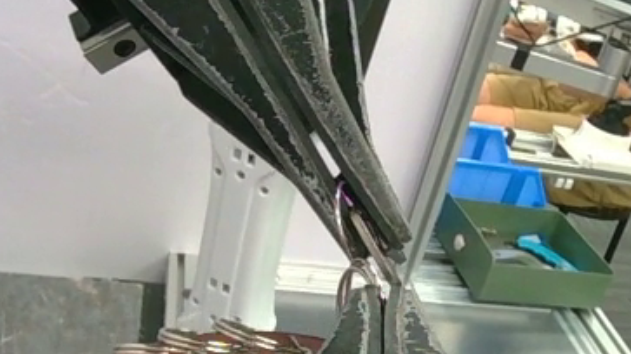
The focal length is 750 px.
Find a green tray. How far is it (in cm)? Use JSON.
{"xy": [503, 283], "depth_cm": 98.9}
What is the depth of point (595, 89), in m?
0.987
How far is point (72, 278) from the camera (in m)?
0.873
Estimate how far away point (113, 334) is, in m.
0.768
